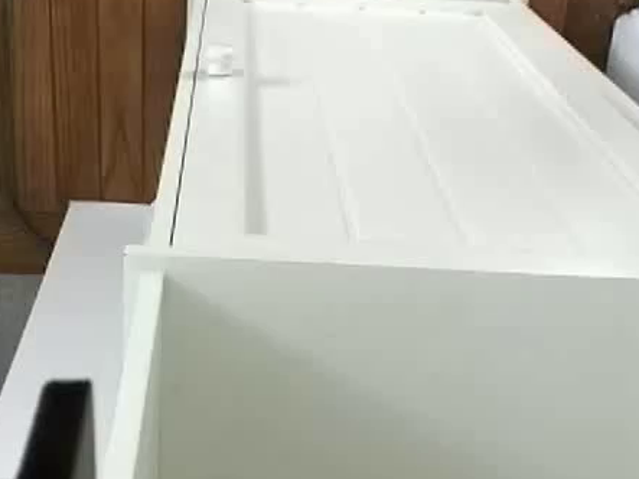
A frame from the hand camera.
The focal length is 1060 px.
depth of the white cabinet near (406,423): 58.5 centimetres
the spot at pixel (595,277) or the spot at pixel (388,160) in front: the spot at pixel (595,277)
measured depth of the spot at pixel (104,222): 136.9 centimetres
